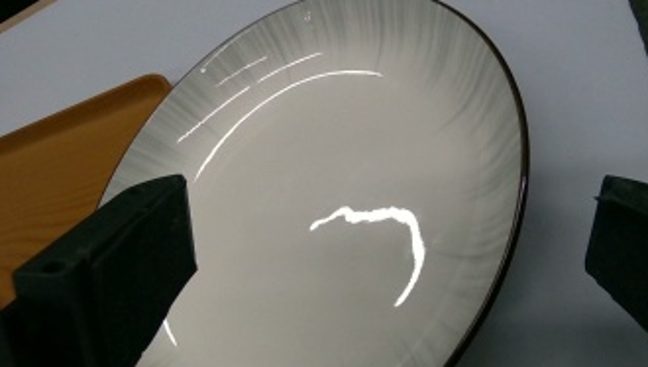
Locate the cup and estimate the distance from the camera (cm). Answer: I can't tell, because I don't see any cup.
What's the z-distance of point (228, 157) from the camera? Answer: Around 20.2 cm
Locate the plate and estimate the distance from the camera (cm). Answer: (328, 116), 18.0 cm
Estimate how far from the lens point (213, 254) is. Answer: Around 18.2 cm
